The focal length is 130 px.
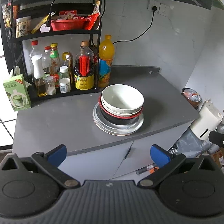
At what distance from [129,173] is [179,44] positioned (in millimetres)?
1181

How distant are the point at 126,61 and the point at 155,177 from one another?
0.862 meters

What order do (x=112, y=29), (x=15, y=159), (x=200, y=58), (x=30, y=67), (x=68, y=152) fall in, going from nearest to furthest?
(x=15, y=159)
(x=68, y=152)
(x=30, y=67)
(x=112, y=29)
(x=200, y=58)

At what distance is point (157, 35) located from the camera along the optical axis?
736 millimetres

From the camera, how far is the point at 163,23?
2.198 ft

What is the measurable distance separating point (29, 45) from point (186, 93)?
128.7 cm

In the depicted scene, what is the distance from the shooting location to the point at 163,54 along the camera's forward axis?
0.878 m

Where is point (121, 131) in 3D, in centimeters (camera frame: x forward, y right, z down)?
(47.9, 3.4, 7.1)

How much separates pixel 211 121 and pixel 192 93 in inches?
15.69

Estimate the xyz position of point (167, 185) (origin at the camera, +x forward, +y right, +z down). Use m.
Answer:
(0.054, 0.029, 0.038)

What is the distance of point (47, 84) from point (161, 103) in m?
0.609

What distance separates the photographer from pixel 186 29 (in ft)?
2.439

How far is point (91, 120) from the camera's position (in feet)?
1.788

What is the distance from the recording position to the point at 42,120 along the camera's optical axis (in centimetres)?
50.1

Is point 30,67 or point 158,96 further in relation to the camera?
point 158,96

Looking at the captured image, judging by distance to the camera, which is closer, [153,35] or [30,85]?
[30,85]

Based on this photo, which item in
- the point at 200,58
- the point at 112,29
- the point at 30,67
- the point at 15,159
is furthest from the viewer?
the point at 200,58

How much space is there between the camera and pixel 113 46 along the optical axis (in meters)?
0.556

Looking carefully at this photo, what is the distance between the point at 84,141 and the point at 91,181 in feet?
1.426

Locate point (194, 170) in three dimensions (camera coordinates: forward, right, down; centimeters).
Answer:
(6.3, 5.3, 3.6)

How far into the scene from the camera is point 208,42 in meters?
0.884

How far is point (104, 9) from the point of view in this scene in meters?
0.505

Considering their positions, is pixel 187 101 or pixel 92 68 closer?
pixel 92 68
